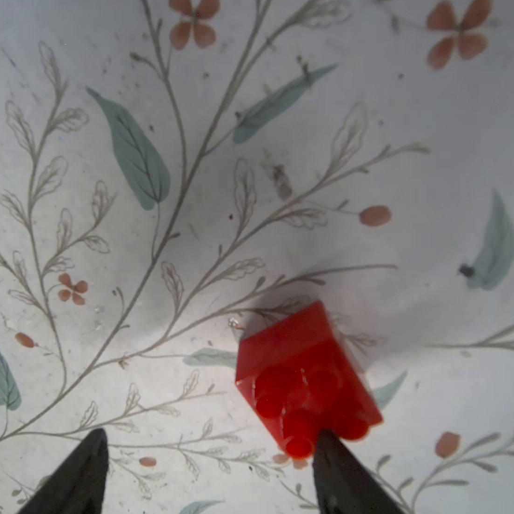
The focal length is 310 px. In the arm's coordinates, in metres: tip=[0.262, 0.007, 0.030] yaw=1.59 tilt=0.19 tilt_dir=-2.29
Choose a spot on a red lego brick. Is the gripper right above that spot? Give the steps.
Red lego brick: pixel (305, 377)
Spot straight below the gripper: (225, 389)
Offset right in the picture ≈ 0.024 m
Offset up in the picture ≈ 0.024 m
Picture right, in the arm's axes = (cos(yaw), sin(yaw)) = (cos(1.59), sin(1.59)) = (-0.019, 1.000)
Picture up, in the arm's axes = (-sin(yaw), cos(yaw)) = (-1.000, -0.019)
Move = offset right × picture right + offset up × picture up = 0.024 × (-0.019, 1.000) + 0.024 × (-1.000, -0.019) = (-0.024, 0.024) m
New position = tip + move = (0.262, 0.007) + (-0.024, 0.024) = (0.238, 0.031) m
Distance to move = √((-0.024)² + 0.024²) = 0.034 m
Lined up (within 0.02 m)? 0.034 ≥ 0.02, so no
